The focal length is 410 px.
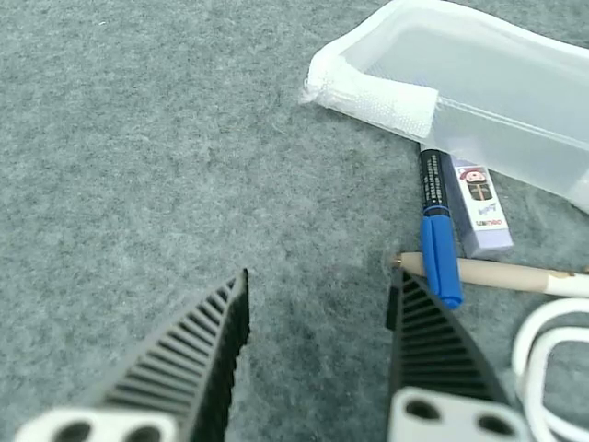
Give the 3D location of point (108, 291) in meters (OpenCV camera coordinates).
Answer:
(-0.084, 0.030, 0.188)

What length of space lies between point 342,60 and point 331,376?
16.0cm

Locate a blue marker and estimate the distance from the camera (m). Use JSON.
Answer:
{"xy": [437, 230], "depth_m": 0.179}

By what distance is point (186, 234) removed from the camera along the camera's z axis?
197 millimetres

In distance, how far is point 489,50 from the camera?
22.9 centimetres

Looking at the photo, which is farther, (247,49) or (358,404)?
(247,49)

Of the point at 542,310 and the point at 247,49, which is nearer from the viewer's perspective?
the point at 542,310

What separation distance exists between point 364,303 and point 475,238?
0.055 metres

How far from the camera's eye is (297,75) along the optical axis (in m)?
0.253

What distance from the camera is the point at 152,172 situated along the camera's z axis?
0.723 ft

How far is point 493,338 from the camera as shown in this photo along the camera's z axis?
0.534 ft

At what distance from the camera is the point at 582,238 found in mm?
177

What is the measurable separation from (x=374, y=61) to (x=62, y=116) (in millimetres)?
186

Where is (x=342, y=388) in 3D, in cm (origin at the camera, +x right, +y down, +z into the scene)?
(1.9, 6.2, 15.7)

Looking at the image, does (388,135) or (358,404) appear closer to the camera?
(358,404)

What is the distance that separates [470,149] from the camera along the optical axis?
0.200 meters

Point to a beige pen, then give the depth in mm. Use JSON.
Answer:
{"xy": [497, 272], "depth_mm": 169}

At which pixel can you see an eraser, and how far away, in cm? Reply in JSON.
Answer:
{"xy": [480, 207], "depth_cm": 18.3}

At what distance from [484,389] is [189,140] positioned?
0.628 ft

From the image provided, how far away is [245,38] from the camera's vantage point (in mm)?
274
